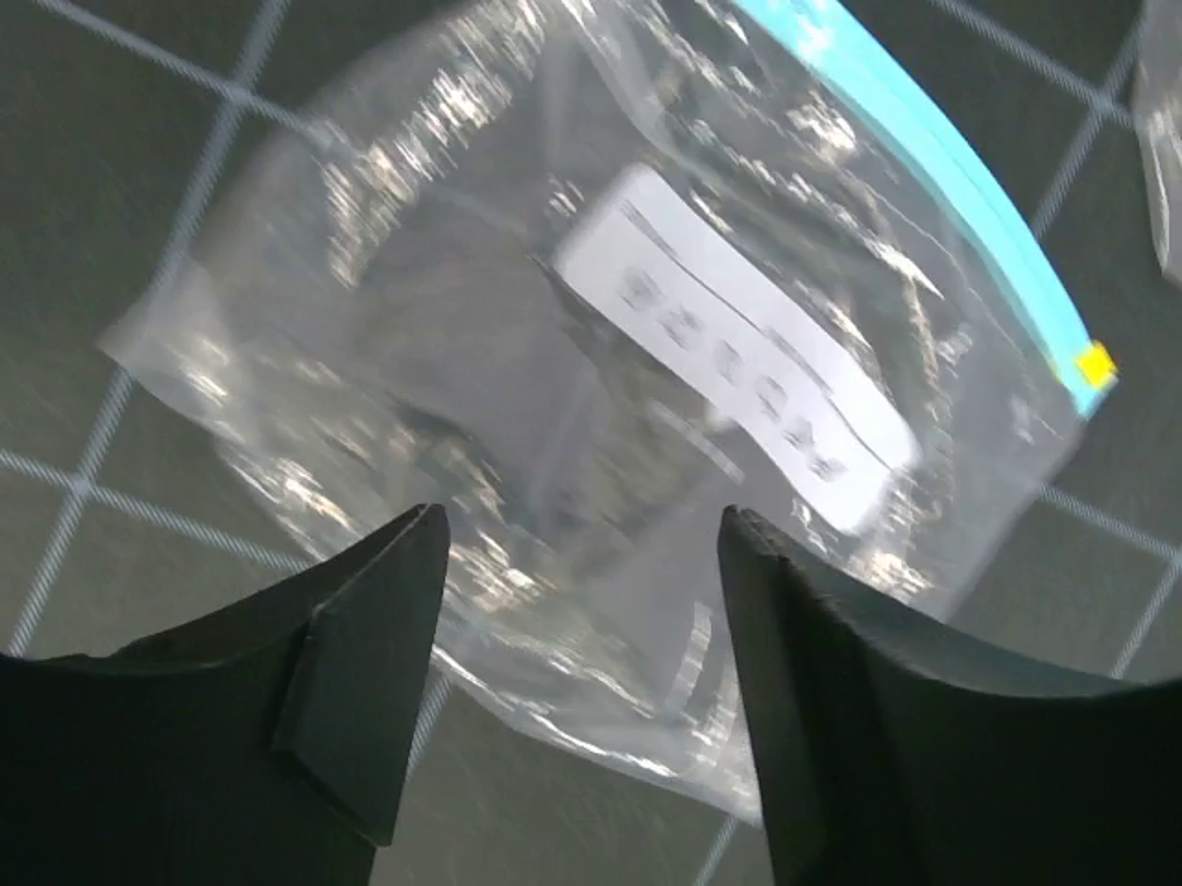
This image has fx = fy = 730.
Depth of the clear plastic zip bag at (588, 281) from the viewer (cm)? 19.6 cm
